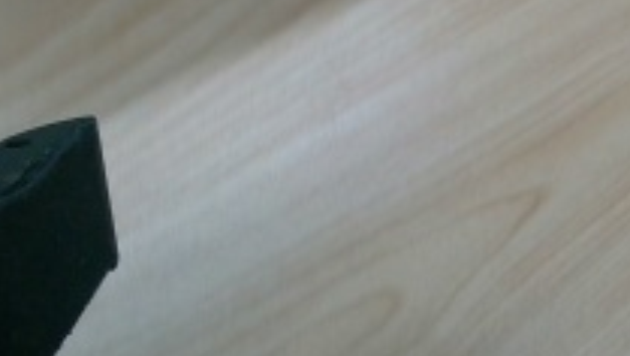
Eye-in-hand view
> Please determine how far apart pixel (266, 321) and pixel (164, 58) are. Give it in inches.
3.3 inches
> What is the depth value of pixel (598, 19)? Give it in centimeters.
22.0 centimeters
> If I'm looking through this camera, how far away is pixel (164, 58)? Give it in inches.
7.7 inches
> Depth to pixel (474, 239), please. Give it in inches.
7.0 inches
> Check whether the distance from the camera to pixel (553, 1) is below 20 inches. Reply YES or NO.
YES
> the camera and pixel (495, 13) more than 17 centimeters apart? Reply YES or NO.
YES
